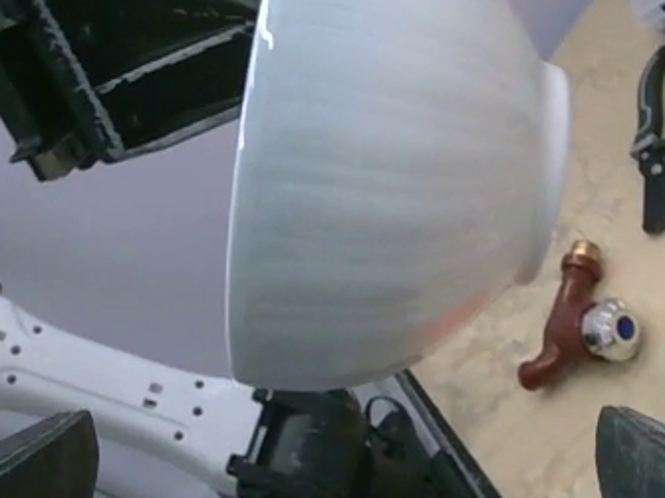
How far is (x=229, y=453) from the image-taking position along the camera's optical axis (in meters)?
0.528

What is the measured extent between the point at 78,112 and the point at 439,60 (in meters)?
0.136

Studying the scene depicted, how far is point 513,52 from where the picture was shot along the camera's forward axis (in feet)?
0.579

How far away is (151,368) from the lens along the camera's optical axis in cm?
54.9

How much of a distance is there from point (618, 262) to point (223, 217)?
0.370 m

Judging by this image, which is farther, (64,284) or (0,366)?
(64,284)

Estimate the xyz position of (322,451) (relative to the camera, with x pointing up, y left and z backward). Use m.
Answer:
(-0.123, 0.006, -0.533)

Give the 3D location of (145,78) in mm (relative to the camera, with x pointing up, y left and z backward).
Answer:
(51, 56, -256)

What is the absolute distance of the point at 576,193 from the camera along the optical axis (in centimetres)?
66.6

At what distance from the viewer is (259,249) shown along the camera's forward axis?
158mm

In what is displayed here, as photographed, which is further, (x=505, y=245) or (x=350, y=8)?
(x=505, y=245)

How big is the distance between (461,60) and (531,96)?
2.2cm

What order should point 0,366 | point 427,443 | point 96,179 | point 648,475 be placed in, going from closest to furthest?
point 648,475 → point 0,366 → point 427,443 → point 96,179

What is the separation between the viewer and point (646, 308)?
1.789 ft

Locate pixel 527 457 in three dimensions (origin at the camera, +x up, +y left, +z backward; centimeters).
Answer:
(-13.5, -12.7, -56.7)

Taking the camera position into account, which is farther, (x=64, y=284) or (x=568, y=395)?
(x=64, y=284)

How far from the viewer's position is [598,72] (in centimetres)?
72.5

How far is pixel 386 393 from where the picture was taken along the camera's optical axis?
0.725 meters

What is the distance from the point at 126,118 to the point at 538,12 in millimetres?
633

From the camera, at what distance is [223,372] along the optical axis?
0.859 metres

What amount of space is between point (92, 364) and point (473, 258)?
416 millimetres

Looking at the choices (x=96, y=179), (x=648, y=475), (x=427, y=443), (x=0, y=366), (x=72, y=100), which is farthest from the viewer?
(x=96, y=179)
